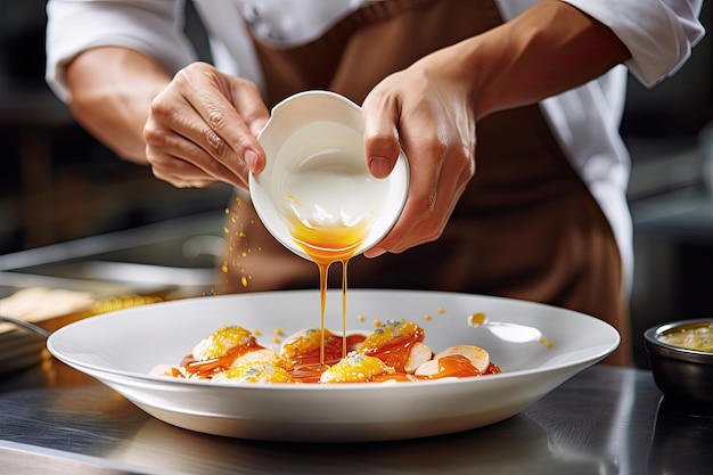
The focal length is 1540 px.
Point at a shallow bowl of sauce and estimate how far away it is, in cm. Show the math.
Position in the image: (322, 179)
Endpoints: (291, 97), (352, 254)
Apparent size = √((352 - 291)² + (254 - 97)²) = 168 px
Real size ≈ 9.3 cm
Distance = focal length · real size / apparent size = 1540 · 9.3 / 168 = 85.3 cm
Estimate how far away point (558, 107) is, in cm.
104.5
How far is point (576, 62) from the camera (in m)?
0.922
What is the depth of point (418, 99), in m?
0.806
